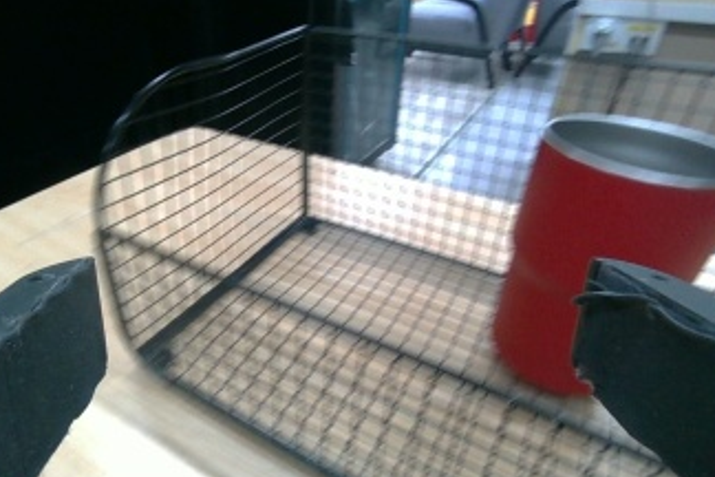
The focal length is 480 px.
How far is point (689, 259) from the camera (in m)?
0.199
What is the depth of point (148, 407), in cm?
26.8
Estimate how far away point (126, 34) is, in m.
1.273
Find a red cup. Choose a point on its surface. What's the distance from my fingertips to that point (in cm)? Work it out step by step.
Where the fingertips would meet: at (334, 270), depth: about 11.2 cm
Red cup: at (621, 244), depth: about 20.1 cm
Forward = object depth - fingertip depth = 20.1 - 11.2 = 8.9 cm
Right of the fingertips: about 12.8 cm
Down from the fingertips: about -0.6 cm
Total distance = sqrt(forward^2 + right^2 + down^2) = sqrt(8.9^2 + 12.8^2 + (-0.6)^2) = 15.6 cm
